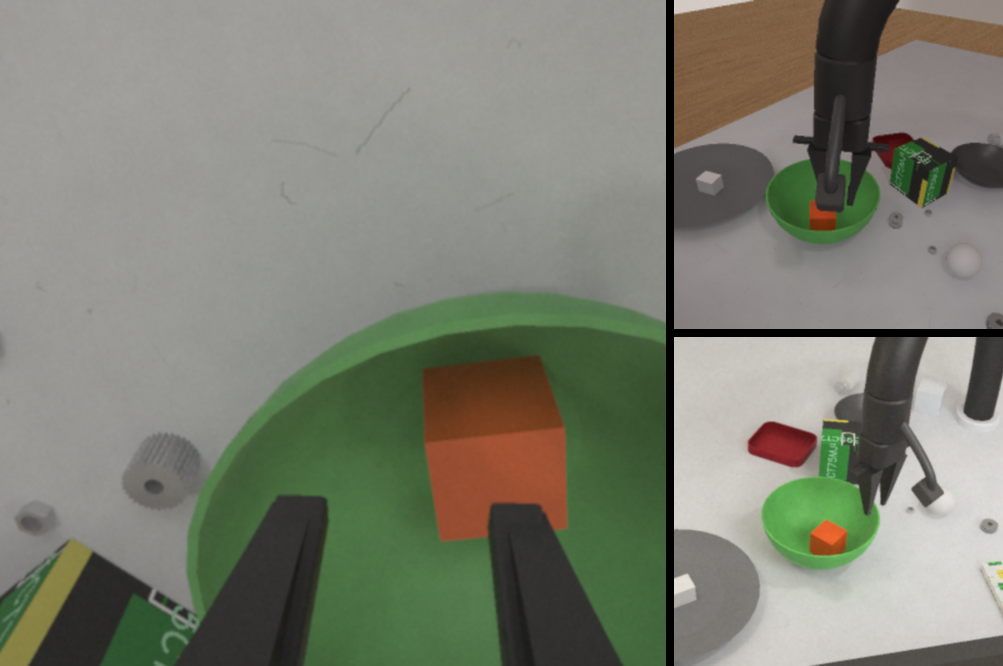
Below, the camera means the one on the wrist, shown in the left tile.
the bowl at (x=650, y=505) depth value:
227 mm.
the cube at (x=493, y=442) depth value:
185 mm.
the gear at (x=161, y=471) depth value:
245 mm.
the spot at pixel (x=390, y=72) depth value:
185 mm.
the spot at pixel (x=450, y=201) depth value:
201 mm.
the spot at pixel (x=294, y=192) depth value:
206 mm.
